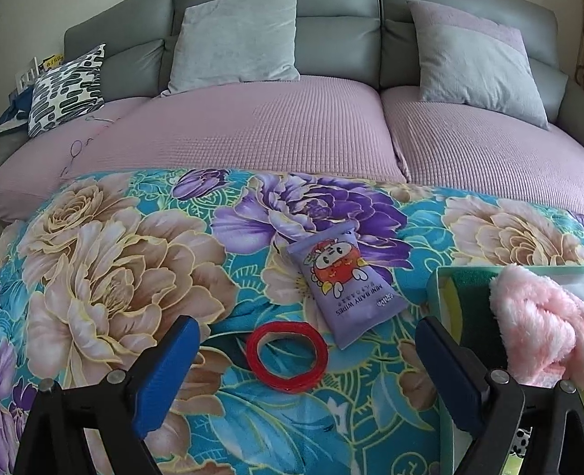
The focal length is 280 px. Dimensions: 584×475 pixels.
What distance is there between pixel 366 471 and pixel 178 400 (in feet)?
0.463

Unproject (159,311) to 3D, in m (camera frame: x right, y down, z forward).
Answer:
(-0.118, 0.064, 0.220)

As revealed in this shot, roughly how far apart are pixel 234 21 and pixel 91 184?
60.6cm

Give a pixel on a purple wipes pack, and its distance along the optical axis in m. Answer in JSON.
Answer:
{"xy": [345, 290], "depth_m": 0.207}

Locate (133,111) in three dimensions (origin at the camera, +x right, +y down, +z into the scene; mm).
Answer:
(-462, -362, 649)

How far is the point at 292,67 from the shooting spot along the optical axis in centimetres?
65.1

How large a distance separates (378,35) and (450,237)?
0.781 meters

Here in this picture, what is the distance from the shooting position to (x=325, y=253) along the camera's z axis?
0.755ft

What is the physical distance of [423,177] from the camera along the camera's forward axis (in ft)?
1.280

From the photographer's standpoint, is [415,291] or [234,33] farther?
[234,33]

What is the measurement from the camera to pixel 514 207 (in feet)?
0.950

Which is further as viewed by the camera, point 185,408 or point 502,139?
point 502,139

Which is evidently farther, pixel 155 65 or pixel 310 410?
pixel 155 65

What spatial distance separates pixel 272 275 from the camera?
0.244m

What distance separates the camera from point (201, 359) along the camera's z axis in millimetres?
190

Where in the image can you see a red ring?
(287, 356)

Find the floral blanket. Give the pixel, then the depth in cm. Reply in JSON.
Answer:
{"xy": [116, 265], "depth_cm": 25.6}

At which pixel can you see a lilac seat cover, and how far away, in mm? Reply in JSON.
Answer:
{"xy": [261, 129], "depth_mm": 446}

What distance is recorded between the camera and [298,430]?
0.153 m

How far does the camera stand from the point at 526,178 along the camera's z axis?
1.116 ft

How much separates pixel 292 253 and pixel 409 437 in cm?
17.9

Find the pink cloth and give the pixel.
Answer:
(541,329)
